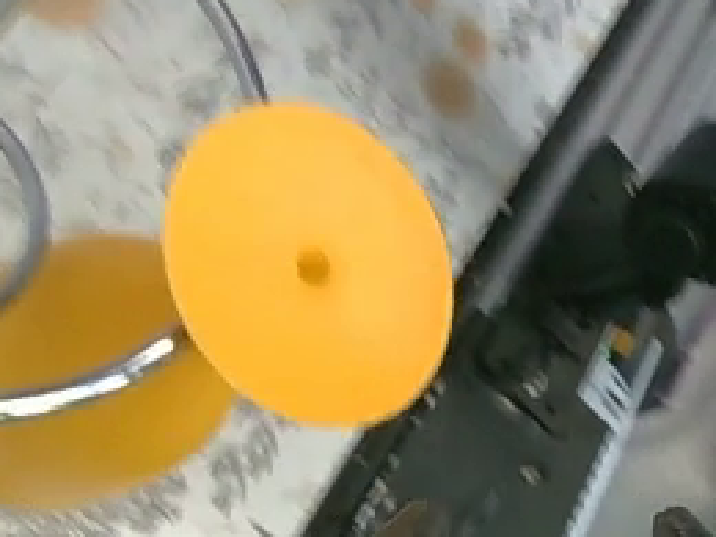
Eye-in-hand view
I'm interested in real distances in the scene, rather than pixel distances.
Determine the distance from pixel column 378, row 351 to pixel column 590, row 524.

400 millimeters

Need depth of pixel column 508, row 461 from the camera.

583 millimeters

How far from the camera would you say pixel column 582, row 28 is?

723 millimeters

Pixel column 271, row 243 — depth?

245 millimeters

